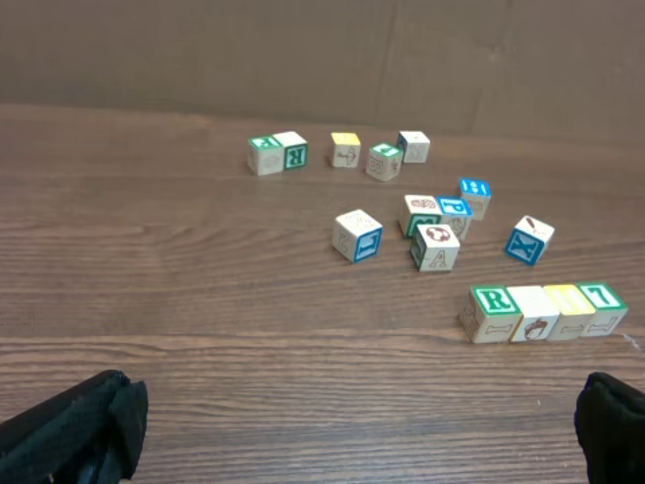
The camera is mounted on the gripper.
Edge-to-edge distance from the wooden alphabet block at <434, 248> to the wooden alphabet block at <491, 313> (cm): 5.1
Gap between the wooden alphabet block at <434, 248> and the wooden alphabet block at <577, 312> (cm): 7.2
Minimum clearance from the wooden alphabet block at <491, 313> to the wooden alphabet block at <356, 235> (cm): 9.1
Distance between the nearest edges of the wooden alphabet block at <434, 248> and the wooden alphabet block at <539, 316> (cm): 5.5
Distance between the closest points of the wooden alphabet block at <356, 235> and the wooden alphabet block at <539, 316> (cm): 11.0
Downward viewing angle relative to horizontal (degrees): 38
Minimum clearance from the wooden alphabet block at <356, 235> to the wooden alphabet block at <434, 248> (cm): 2.8
